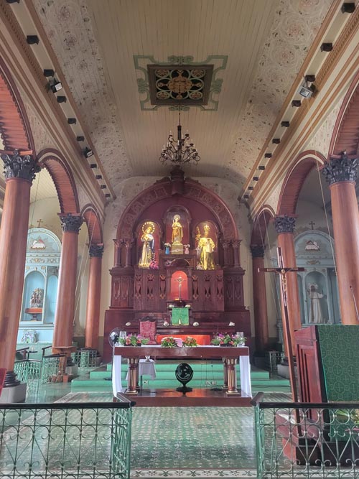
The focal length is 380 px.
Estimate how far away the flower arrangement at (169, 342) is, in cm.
821.9
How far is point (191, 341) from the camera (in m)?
8.305
